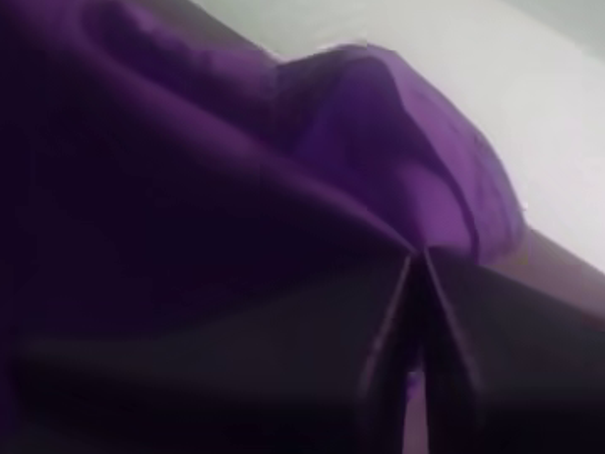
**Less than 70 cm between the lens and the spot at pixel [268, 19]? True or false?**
true

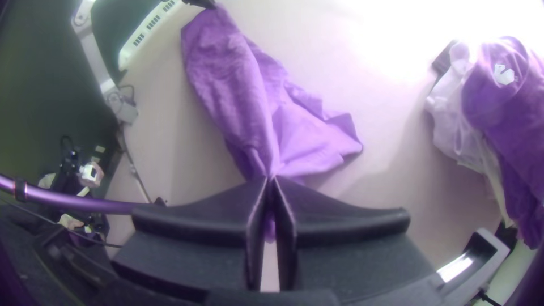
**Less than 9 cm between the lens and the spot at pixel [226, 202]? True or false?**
true

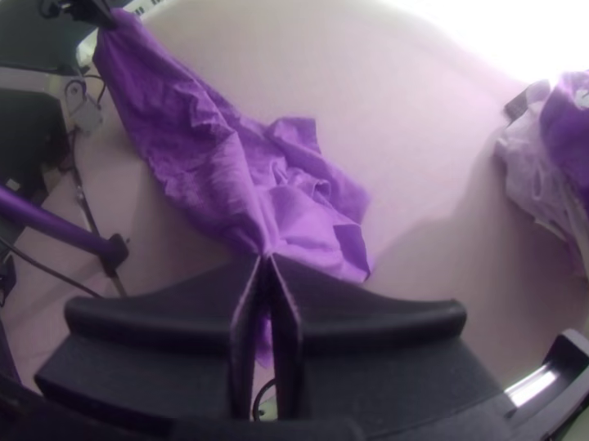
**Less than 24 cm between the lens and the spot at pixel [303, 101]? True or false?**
false

